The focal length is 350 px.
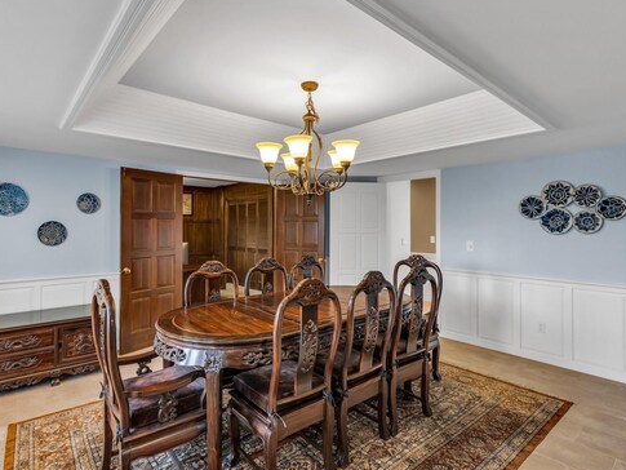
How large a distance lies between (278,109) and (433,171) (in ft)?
8.25

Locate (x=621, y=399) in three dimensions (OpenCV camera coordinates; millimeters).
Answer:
(2633, 1410, 3083)

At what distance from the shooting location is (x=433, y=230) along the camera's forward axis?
6.32 meters

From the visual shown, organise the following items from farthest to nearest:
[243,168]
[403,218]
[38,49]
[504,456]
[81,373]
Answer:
[403,218] → [243,168] → [81,373] → [504,456] → [38,49]

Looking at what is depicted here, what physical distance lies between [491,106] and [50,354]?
4.39 metres

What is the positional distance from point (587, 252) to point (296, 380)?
11.3 feet

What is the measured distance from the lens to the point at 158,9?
1308mm

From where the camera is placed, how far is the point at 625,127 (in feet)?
9.20

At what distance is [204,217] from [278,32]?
5.55 m

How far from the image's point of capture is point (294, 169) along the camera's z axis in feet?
9.19

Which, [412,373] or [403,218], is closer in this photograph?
[412,373]

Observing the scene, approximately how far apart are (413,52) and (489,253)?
2951 millimetres

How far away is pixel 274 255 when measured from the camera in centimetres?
507

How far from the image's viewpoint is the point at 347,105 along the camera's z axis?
10.3 feet

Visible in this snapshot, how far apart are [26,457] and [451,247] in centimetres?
459

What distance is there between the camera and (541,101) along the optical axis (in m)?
2.23

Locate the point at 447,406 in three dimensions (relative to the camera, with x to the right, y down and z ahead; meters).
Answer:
(1.08, 1.38, 2.86)

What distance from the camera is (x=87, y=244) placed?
3.79 meters

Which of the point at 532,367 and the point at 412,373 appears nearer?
the point at 412,373

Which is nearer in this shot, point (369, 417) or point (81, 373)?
point (369, 417)

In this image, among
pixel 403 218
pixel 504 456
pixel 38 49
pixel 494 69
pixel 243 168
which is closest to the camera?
pixel 38 49

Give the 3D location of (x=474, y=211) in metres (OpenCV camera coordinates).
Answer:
(2.00, -0.29, 4.45)

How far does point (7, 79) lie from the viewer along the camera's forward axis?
71.1 inches
